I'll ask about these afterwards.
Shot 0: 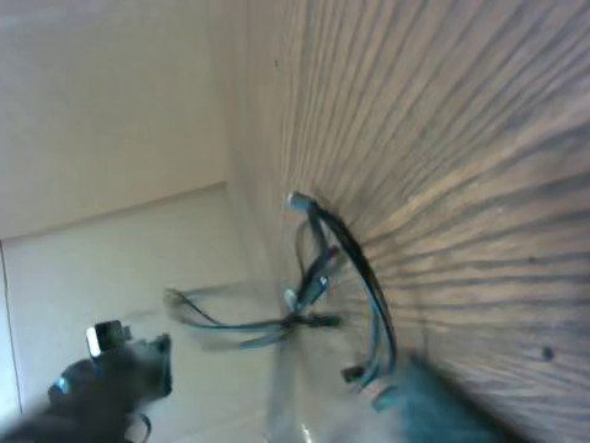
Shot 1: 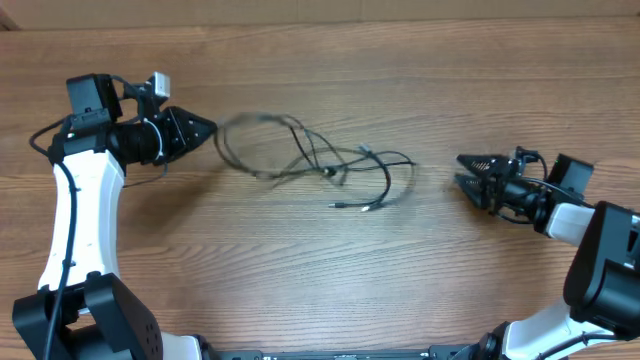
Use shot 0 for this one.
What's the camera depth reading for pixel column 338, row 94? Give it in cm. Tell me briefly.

19.2 centimetres, roughly.

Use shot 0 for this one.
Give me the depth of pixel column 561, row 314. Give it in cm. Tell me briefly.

Estimated at 10.4 centimetres.

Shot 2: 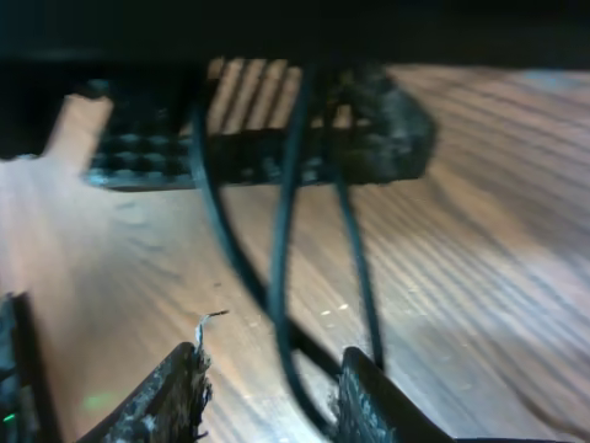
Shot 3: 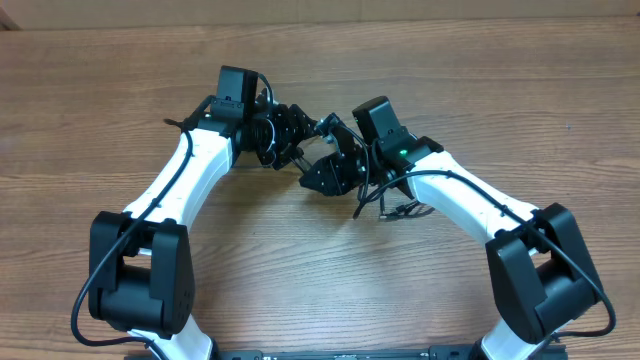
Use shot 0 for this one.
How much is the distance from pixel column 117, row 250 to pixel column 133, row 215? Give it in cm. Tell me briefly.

Around 10.2 centimetres, point to point.

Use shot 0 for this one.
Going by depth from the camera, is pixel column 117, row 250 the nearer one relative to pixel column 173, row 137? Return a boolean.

False

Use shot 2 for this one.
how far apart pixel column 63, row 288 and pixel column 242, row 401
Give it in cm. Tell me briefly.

Around 25.9 centimetres.

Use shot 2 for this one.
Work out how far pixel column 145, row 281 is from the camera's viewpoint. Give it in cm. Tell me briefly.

I'd say 31.0 centimetres.

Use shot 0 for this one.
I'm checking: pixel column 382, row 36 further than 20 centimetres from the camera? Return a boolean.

False

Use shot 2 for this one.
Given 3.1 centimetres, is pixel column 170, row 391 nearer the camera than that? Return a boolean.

False

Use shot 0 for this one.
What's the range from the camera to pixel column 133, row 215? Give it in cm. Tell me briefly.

Depth: 107.2 centimetres.

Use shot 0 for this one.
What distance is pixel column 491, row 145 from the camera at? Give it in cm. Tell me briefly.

Roughly 10.9 centimetres.

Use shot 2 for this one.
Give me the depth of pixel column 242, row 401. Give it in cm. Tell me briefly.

23.4 centimetres, roughly.

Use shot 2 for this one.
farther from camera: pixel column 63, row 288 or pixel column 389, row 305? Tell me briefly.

Pixel column 63, row 288 is deeper.

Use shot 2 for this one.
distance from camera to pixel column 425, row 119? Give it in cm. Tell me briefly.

Looks like 9.3 centimetres.

